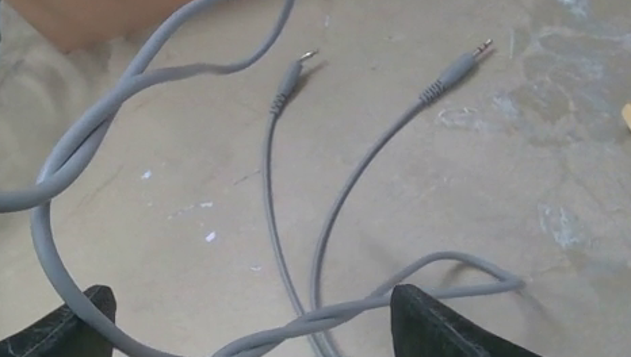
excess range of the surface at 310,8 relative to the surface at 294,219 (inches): 2.8
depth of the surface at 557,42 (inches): 12.9
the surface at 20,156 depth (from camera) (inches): 16.8
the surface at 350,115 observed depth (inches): 13.7
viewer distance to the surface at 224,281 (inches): 12.7
